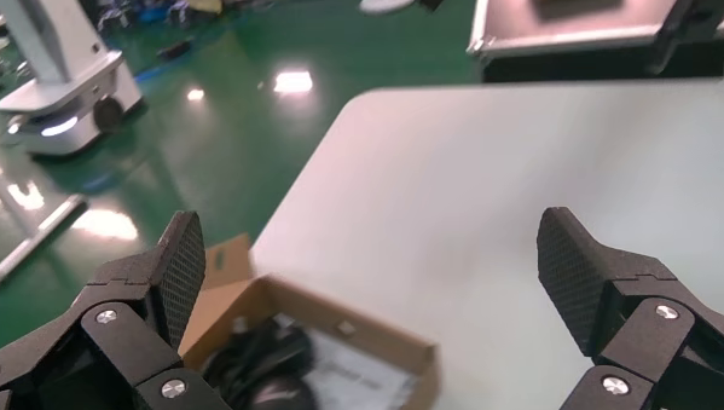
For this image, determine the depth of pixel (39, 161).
2.35 metres.
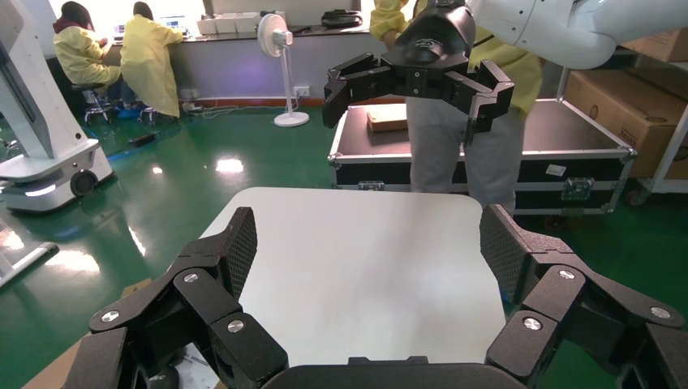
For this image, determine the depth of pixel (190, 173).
2.56 metres.
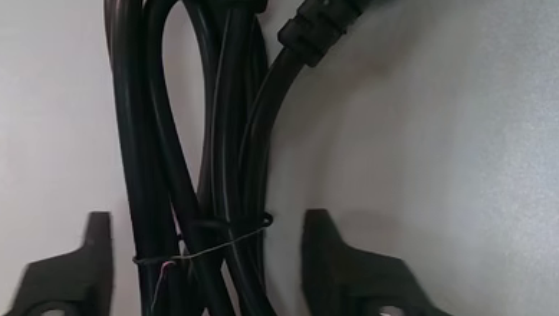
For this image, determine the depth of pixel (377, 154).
0.20 metres.
